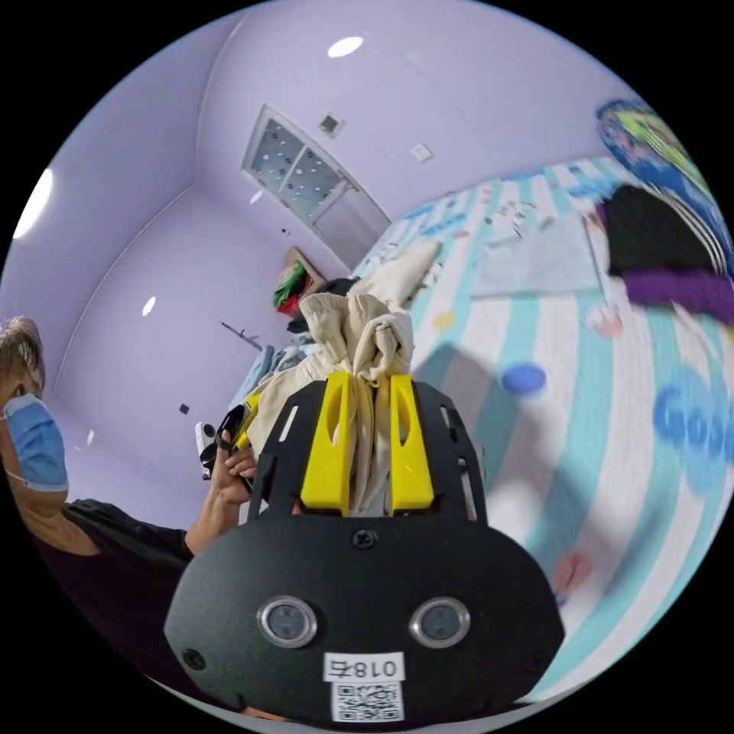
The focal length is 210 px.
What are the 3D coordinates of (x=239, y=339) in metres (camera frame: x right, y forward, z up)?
(-1.605, 2.364, 0.437)

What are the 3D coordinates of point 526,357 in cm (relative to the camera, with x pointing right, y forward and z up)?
(23.1, 26.9, 2.5)

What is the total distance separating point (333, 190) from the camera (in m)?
1.36

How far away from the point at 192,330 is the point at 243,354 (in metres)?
0.72

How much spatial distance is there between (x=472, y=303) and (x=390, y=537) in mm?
457

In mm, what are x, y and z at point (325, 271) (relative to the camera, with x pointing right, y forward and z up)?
(-542, 2427, 1261)

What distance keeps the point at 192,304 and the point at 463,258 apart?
2.85 metres

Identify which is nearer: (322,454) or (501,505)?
(322,454)

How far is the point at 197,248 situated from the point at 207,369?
153.3 centimetres

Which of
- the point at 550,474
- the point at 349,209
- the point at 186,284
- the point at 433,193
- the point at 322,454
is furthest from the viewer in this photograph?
the point at 186,284

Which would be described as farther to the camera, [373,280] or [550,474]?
[373,280]

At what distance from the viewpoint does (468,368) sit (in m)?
0.33

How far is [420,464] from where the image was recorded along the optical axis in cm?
7.0

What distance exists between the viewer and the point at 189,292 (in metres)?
1.95

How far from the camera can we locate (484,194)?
2.261 ft

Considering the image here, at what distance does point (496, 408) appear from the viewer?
26.5 cm

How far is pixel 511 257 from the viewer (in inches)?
14.69

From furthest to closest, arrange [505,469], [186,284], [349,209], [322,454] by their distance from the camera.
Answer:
[186,284]
[349,209]
[505,469]
[322,454]

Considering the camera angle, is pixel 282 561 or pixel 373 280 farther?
pixel 373 280

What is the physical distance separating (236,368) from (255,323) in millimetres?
601

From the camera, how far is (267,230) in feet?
7.13

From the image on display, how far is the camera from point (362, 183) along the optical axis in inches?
46.77

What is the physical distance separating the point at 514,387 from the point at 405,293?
413mm
